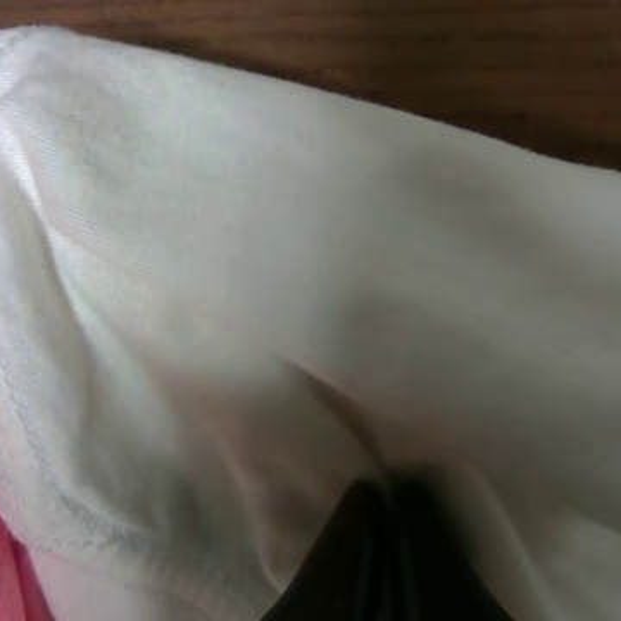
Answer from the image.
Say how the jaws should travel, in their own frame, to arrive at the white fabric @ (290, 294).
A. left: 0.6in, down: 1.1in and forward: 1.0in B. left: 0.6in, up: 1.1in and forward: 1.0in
B.

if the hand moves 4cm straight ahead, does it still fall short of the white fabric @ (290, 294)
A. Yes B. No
B.

